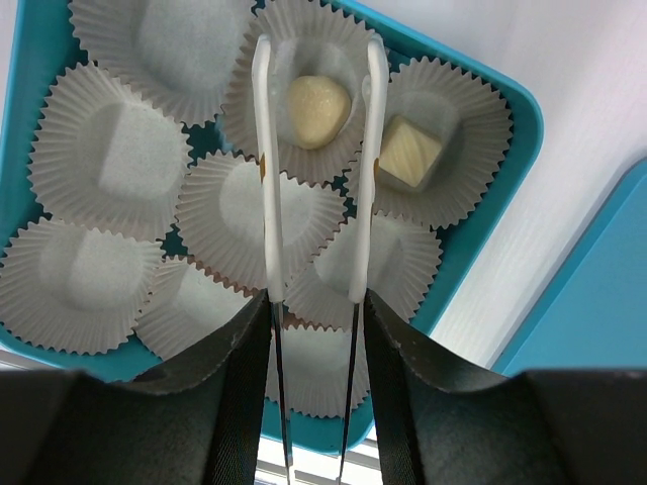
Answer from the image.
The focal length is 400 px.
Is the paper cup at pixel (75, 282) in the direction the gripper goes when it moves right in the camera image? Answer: No.
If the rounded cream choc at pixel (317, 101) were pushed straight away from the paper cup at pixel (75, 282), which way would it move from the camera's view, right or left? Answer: Right.
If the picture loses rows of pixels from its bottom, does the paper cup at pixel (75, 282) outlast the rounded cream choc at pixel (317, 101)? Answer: No.
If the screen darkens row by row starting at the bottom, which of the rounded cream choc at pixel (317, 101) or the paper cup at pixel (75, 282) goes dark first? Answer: The paper cup.
